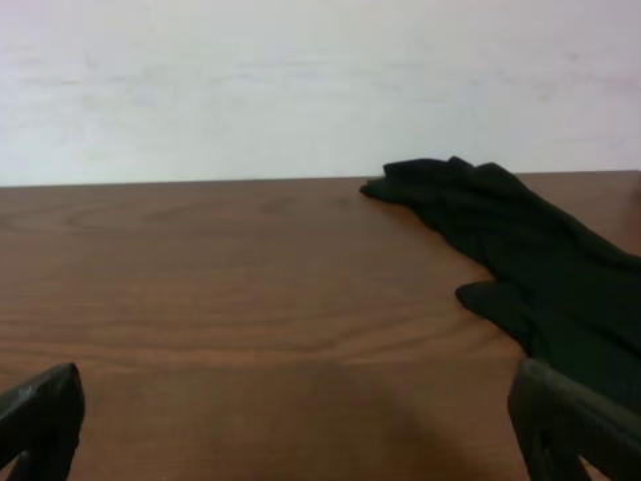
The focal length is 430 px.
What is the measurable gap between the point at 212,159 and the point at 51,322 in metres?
0.32

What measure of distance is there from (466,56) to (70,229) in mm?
534

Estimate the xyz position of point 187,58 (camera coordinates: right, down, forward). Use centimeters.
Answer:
(-16.6, -22.7, 52.7)

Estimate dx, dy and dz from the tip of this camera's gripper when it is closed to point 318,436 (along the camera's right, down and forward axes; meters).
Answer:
(0.005, 0.089, 0.179)

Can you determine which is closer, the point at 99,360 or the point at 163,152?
the point at 99,360

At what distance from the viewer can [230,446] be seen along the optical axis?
265 mm

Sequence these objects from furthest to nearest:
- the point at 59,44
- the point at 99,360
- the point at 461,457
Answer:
the point at 59,44 → the point at 99,360 → the point at 461,457

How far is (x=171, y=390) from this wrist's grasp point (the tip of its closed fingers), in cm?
23.7

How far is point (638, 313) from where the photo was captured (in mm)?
342

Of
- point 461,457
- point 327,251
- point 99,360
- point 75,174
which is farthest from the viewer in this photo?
point 75,174

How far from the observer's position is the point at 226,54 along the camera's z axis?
1.735 feet

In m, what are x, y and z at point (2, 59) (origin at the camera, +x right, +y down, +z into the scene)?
(-0.392, -0.223, 0.503)

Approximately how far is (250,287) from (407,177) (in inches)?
11.24

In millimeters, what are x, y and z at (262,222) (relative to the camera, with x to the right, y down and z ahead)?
(-70, -21, 512)

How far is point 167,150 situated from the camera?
58.3 cm

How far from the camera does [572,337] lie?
32.8 cm

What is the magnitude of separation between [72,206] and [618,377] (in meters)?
0.59

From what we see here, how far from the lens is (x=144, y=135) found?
1.866 ft

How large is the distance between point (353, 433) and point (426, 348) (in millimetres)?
99

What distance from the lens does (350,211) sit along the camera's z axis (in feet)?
1.77

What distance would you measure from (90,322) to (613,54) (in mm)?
690

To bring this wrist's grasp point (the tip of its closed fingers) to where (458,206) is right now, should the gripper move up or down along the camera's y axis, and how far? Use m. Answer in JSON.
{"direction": "up", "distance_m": 0.073}

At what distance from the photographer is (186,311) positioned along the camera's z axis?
37.0cm

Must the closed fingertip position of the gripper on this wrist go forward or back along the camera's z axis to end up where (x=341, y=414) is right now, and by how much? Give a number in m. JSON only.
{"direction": "forward", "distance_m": 0.194}

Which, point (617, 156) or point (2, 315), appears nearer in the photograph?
point (2, 315)

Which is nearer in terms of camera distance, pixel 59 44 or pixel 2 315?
pixel 2 315

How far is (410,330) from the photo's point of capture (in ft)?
1.18
